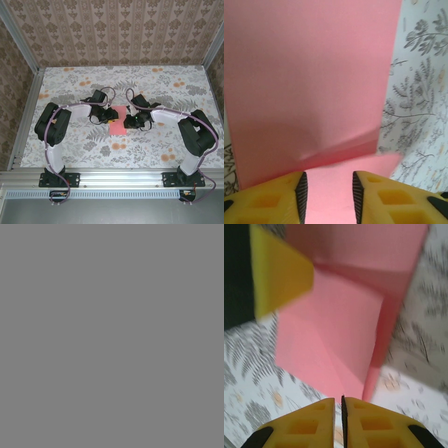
Next target the paper at (306, 84): what gripper-frame move gets the fingertips there? A rough figure will do. Reply in plain English. Answer: The displacement from the fingertips to the paper at (306, 84) in the end-effector frame is 1 centimeter left, 5 centimeters up and 1 centimeter forward.
